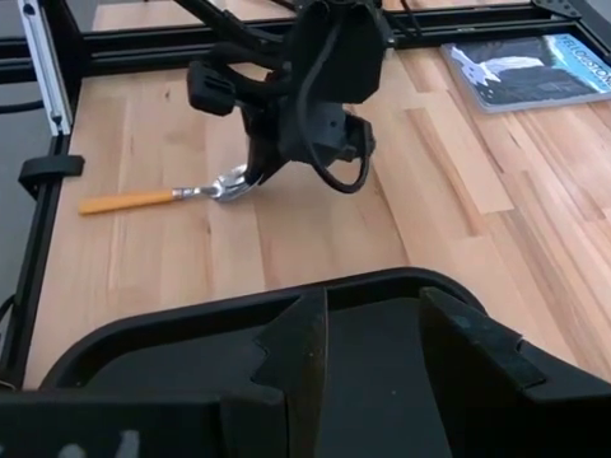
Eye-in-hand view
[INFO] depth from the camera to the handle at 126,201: 44 centimetres
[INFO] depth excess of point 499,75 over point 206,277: 17 centimetres
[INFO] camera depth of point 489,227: 42 centimetres
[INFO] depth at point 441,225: 42 centimetres
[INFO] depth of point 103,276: 39 centimetres
